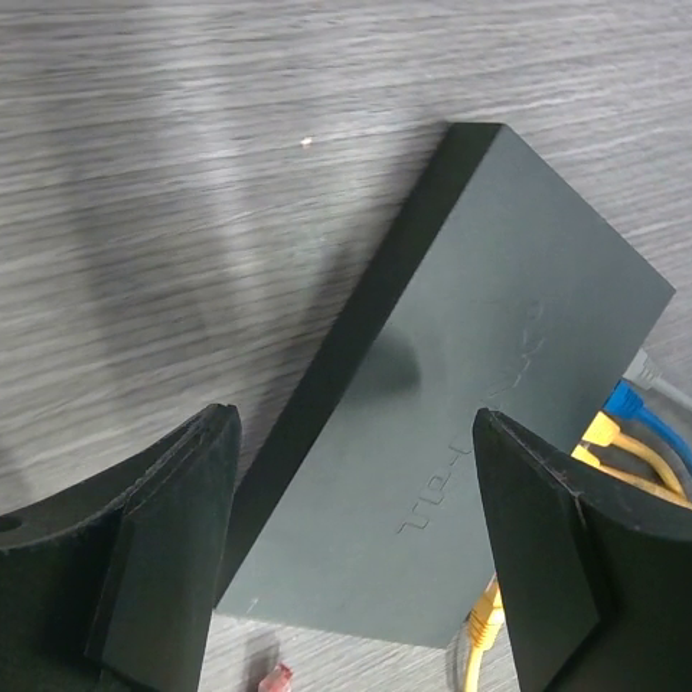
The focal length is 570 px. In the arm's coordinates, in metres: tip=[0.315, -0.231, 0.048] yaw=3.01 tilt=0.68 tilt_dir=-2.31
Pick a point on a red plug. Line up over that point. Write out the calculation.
Red plug: at (278, 671)
Going straight down, the gripper lands at: (345, 408)
Gap right in the image: about -0.017 m
Gap up in the image: about -0.119 m
Image right, in the arm's axes = (cos(yaw), sin(yaw)) = (cos(3.01), sin(3.01)) = (-0.991, 0.131)
Image up, in the arm's axes = (-sin(yaw), cos(yaw)) = (-0.131, -0.991)
Move = gap right * image right + gap up * image up = -0.017 * (-0.991, 0.131) + (-0.119) * (-0.131, -0.991) = (0.032, 0.116) m
Goal = tip + move = (0.315, -0.231) + (0.032, 0.116) = (0.347, -0.115) m
Distance to move = sqrt(0.032^2 + 0.116^2) = 0.120 m
Lined up to begin with (within 0.02 m)? 0.120 >= 0.02, so no
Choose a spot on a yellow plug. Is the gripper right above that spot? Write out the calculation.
Yellow plug: at (488, 616)
Going straight down, the gripper lands at: (345, 408)
Gap right in the image: about 0.072 m
Gap up in the image: about -0.120 m
Image right, in the arm's axes = (cos(yaw), sin(yaw)) = (cos(3.01), sin(3.01)) = (-0.991, 0.131)
Image up, in the arm's axes = (-sin(yaw), cos(yaw)) = (-0.131, -0.991)
Move = gap right * image right + gap up * image up = 0.072 * (-0.991, 0.131) + (-0.120) * (-0.131, -0.991) = (-0.056, 0.128) m
Goal = tip + move = (0.315, -0.231) + (-0.056, 0.128) = (0.259, -0.103) m
Distance to move = sqrt((-0.056)^2 + 0.128^2) = 0.140 m
Lined up (within 0.02 m)? 0.140 >= 0.02, so no
